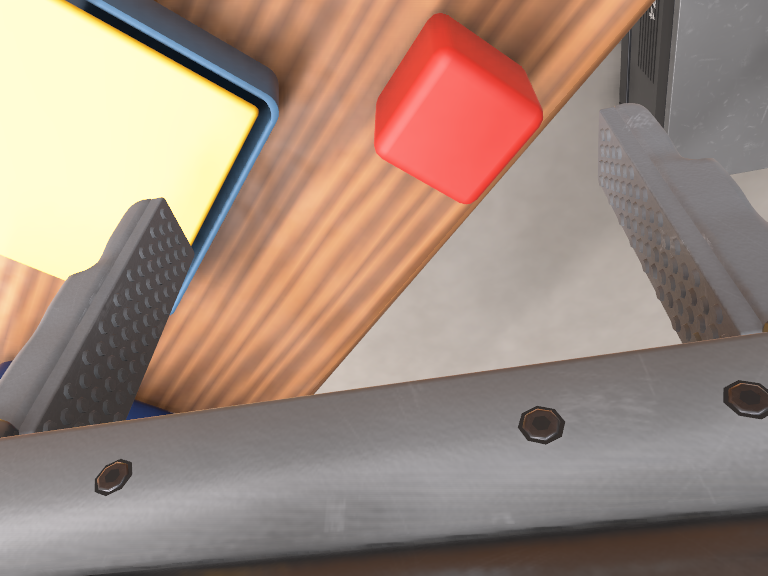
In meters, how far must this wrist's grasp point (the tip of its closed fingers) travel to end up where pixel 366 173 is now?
0.139

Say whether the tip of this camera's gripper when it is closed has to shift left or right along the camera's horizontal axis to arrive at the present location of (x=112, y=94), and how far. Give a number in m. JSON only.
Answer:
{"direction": "left", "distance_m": 0.100}

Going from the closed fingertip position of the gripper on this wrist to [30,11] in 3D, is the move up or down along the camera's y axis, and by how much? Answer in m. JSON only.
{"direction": "up", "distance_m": 0.069}

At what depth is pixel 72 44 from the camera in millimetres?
208

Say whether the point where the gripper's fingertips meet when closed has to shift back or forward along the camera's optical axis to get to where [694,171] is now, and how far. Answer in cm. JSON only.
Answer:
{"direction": "back", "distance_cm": 4.3}

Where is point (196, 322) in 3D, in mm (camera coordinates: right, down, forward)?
(-115, 21, 357)

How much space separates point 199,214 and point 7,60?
87mm

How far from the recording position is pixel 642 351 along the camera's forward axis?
67 millimetres

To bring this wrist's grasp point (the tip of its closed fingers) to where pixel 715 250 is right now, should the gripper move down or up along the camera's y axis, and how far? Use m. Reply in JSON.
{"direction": "down", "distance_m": 0.020}

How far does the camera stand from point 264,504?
2.46 inches

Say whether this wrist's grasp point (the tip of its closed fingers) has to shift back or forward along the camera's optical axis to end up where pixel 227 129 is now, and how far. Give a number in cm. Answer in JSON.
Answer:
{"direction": "forward", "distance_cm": 7.6}

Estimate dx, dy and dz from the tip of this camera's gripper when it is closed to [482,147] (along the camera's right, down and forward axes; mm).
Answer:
(39, -28, 71)

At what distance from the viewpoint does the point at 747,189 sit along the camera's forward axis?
1.264 meters

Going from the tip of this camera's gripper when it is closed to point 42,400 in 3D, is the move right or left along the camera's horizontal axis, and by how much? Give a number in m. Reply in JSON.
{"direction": "left", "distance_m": 0.059}

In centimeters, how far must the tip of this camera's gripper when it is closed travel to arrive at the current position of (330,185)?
14.5

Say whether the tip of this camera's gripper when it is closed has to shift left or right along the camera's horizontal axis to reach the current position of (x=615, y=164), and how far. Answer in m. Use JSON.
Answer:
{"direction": "right", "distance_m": 0.053}

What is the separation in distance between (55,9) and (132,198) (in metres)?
0.076

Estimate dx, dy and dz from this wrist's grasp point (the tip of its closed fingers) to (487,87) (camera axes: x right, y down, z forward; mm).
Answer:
(39, -46, 56)

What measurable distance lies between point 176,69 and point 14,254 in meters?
0.128

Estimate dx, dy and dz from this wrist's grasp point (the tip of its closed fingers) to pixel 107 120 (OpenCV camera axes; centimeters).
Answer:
(-10.6, -3.9, 7.4)
